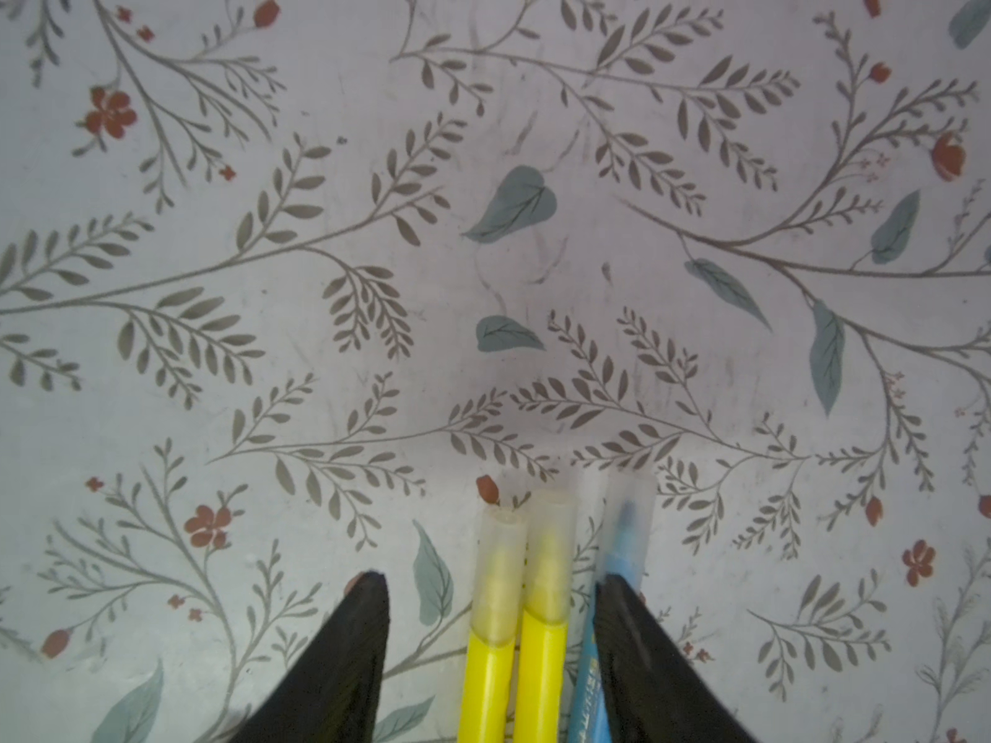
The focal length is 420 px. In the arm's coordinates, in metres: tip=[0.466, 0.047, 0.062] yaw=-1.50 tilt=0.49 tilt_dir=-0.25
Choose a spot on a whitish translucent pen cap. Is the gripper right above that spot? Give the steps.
Whitish translucent pen cap: pixel (500, 565)
Where the gripper would land: (472, 527)
Gap right in the picture ~ 0.007 m
Gap up in the picture ~ -0.009 m
Picture right, in the arm's axes = (cos(yaw), sin(yaw)) = (cos(-1.50), sin(-1.50)) = (0.071, -0.997)
Picture up, in the arm's axes = (-sin(yaw), cos(yaw)) = (0.997, 0.071)
Move = gap right * picture right + gap up * picture up = 0.007 * (0.071, -0.997) + (-0.009) * (0.997, 0.071) = (-0.008, -0.008) m
New position = tip + move = (0.466, 0.047) + (-0.008, -0.008) = (0.458, 0.039) m
Length of the move = sqrt((-0.008)**2 + (-0.008)**2) = 0.011 m
Lined up (within 0.02 m)? 0.011 < 0.02, so yes
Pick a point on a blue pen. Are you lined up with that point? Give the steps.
Blue pen: pixel (587, 700)
Where the gripper would land: (472, 527)
Gap right in the picture ~ 0.038 m
Gap up in the picture ~ -0.056 m
Picture right, in the arm's axes = (cos(yaw), sin(yaw)) = (cos(-1.50), sin(-1.50)) = (0.071, -0.997)
Picture up, in the arm's axes = (-sin(yaw), cos(yaw)) = (0.997, 0.071)
Move = gap right * picture right + gap up * picture up = 0.038 * (0.071, -0.997) + (-0.056) * (0.997, 0.071) = (-0.053, -0.042) m
New position = tip + move = (0.466, 0.047) + (-0.053, -0.042) = (0.413, 0.005) m
Length of the move = sqrt((-0.053)**2 + (-0.042)**2) = 0.068 m
Lined up (within 0.02 m)? 0.068 >= 0.02, so no
